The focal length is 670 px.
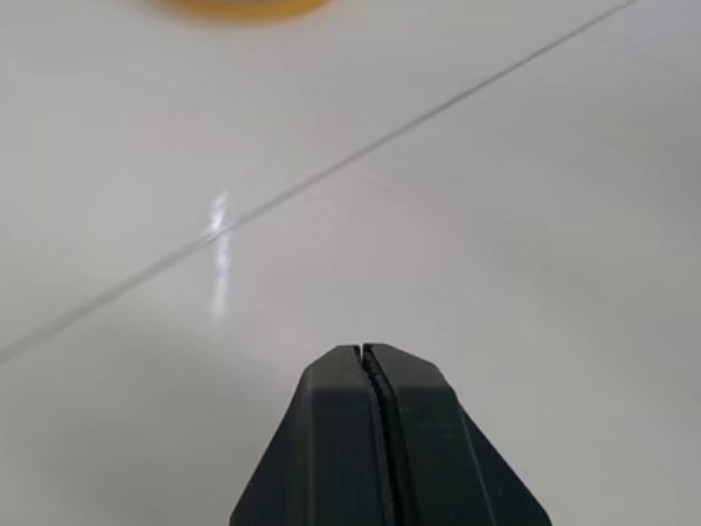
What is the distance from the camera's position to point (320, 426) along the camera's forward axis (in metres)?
0.069

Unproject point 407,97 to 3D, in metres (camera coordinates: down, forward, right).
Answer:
(-0.075, 0.314, 0.025)

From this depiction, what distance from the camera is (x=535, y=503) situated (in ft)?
0.215

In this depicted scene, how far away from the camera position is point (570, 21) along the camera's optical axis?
0.380 meters

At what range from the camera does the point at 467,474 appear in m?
0.065

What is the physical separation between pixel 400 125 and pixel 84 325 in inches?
6.32

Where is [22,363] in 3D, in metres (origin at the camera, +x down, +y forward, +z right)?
(0.030, 0.193, -0.098)

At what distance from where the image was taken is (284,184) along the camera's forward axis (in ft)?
0.863

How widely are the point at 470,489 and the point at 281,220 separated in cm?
19.1

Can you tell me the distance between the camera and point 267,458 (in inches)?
2.80

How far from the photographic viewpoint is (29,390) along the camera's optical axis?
7.32 inches

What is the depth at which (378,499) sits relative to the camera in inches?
2.44

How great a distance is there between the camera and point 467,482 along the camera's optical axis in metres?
0.064

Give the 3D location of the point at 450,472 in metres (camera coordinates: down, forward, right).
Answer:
(0.020, 0.065, 0.010)
